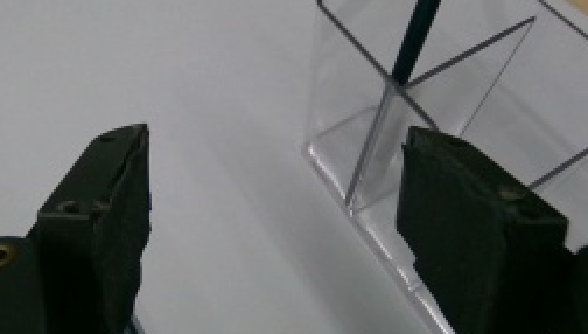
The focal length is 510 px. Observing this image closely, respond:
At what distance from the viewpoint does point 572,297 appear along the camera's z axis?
72mm

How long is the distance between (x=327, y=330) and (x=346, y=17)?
0.413ft

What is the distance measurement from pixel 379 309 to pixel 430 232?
0.451ft

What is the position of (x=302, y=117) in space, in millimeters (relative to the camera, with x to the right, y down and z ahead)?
(4, -26, 264)

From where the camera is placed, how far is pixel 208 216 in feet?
0.78

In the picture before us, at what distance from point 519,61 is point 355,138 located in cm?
6.3

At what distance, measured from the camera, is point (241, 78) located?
274 mm

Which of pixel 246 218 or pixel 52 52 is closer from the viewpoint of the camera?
pixel 246 218

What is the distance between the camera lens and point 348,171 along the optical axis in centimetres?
21.7

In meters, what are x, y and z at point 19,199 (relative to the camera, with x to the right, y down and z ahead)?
(-0.135, 0.017, 0.237)

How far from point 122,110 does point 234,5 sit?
95mm

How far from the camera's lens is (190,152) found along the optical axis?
0.25 m

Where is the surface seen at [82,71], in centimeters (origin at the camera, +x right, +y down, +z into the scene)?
(-12.0, -5.4, 27.3)

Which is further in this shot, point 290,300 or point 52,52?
point 52,52

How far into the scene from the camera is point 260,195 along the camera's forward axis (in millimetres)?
244

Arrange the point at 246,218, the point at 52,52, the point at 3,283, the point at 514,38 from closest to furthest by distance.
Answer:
the point at 3,283 → the point at 514,38 → the point at 246,218 → the point at 52,52

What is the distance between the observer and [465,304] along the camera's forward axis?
0.09m

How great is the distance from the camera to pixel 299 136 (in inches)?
10.21

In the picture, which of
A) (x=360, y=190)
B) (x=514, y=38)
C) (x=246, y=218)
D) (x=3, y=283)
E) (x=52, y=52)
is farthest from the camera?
(x=52, y=52)

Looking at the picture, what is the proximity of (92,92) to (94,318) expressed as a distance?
221 mm

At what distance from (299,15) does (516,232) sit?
245mm

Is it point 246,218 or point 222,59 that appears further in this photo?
point 222,59

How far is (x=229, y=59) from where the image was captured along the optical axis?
280 mm
